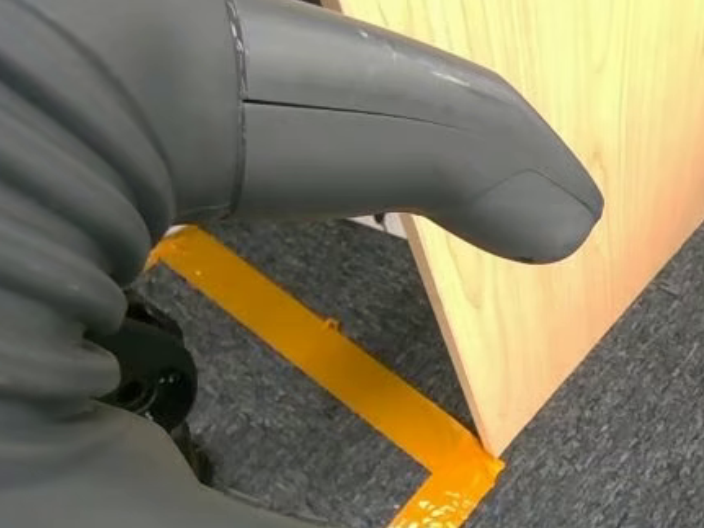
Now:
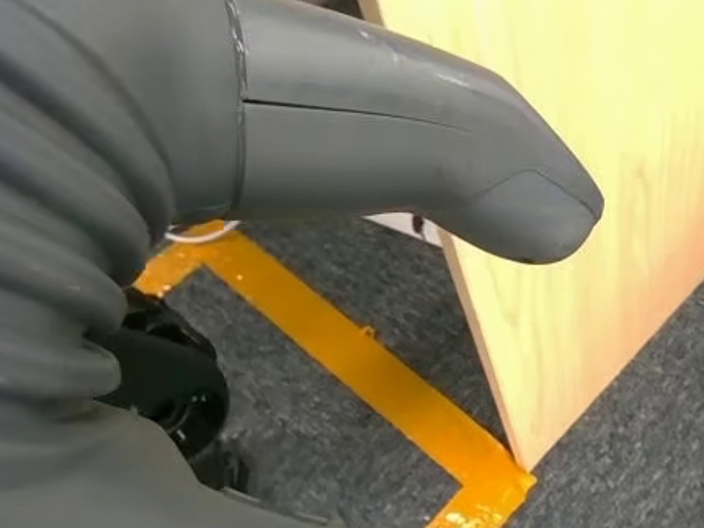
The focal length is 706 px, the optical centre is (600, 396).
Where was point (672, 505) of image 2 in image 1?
[639, 486]
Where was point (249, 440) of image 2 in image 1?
[213, 435]
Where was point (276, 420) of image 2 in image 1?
[241, 415]
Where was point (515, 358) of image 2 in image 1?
[479, 341]
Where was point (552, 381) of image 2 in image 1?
[517, 365]
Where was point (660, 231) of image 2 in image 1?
[620, 215]
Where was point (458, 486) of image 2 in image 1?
[426, 474]
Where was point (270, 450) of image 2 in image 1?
[235, 444]
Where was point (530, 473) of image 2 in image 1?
[498, 458]
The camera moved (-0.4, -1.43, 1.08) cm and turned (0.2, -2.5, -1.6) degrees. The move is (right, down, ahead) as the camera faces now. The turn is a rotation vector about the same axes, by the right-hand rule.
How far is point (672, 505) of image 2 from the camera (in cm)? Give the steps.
Same point in image 1: (639, 486)
Lens distortion: small
Corrected for the turn = (639, 486) rotated by (-0.2, 2.5, 1.6) degrees = (667, 490)
Parallax in y = 490 - 505 = -15 px
Pixels from centre = 490 - 396 = 94 px
Depth = (focal length * move down - pixels from centre * move ahead) / parallax = (706 * (-1.43) - 94 * 1.08) / (-15) = (-1009.58 - 101.52) / (-15) = -1111.1 / (-15) = 74.1 cm
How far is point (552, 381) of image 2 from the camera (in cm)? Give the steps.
Same point in image 1: (517, 365)
Lens distortion: small
Corrected for the turn = (517, 365) rotated by (-0.2, 2.5, 1.6) degrees = (549, 366)
Parallax in y = 366 - 381 = -15 px
Pixels from centre = 366 - 396 = -30 px
Depth = (focal length * move down - pixels from centre * move ahead) / parallax = (706 * (-1.43) - (-30) * 1.08) / (-15) = (-1009.58 - (-32.4)) / (-15) = -977.18 / (-15) = 65.1 cm
